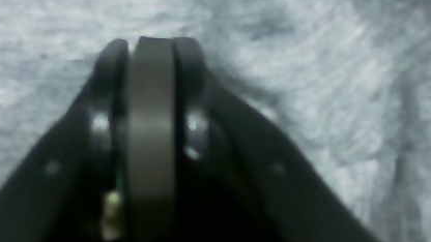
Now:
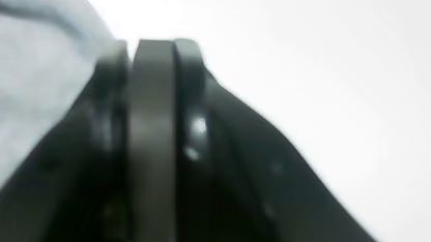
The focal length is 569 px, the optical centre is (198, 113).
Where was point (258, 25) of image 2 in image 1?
out of view
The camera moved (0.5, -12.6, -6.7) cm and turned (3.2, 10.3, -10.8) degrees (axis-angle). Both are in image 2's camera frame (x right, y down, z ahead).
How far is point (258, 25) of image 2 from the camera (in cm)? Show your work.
In image 1: out of view, so can't triangulate
Depth by eye ≈ 19.5 cm
